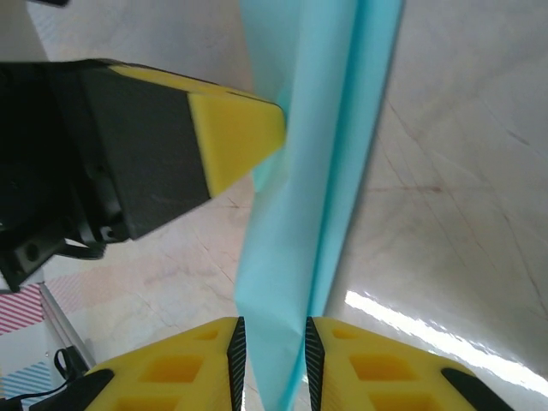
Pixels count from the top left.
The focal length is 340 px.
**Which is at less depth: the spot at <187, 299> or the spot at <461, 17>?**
spot at <461, 17>

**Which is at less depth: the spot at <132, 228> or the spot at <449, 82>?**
spot at <449, 82>

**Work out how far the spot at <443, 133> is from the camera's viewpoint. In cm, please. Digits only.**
9.5

